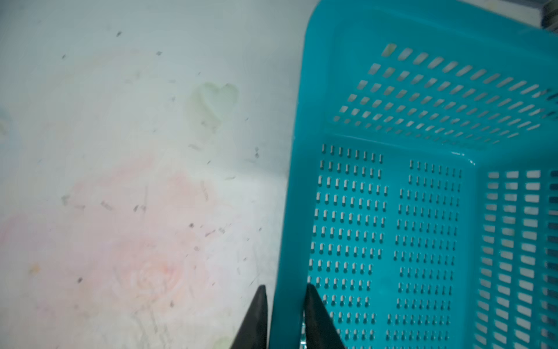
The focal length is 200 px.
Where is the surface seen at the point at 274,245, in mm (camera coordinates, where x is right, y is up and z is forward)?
(-8, -58, 187)

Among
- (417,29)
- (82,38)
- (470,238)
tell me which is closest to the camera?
(417,29)

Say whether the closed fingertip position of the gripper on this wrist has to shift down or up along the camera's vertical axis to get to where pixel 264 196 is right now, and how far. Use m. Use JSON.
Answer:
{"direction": "up", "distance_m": 0.036}

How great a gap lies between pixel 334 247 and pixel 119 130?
208mm

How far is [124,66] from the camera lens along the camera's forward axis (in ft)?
0.55

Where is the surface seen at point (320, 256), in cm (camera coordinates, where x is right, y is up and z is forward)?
(3.3, -6.0, 16.8)

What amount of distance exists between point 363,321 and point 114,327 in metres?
0.21

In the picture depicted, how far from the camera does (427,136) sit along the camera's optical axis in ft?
0.57

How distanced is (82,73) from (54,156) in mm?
68

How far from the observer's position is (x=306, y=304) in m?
0.08

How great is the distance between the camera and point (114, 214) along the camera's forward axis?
0.543 feet

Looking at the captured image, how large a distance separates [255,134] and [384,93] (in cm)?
11.0

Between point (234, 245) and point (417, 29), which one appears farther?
point (234, 245)

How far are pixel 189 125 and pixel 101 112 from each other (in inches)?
2.75

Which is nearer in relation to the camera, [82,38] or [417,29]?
[417,29]

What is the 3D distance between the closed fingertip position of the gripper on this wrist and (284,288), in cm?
2.3

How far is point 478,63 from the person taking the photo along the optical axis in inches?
4.03

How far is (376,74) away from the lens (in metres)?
0.12

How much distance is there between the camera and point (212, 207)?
0.18 metres

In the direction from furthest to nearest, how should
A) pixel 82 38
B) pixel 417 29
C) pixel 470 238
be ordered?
pixel 470 238
pixel 82 38
pixel 417 29

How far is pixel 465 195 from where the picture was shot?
0.20 metres

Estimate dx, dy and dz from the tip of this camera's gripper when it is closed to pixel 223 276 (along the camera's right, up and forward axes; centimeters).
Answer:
(-5.3, -3.2, 8.5)

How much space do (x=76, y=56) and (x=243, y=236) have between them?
0.653 feet

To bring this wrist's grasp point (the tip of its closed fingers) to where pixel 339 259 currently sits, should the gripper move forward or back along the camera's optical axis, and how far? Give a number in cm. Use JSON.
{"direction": "forward", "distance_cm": 7.7}

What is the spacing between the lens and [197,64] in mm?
179

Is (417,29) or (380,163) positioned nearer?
(417,29)

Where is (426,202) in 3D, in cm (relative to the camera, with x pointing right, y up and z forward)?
(14.2, -2.0, 19.3)
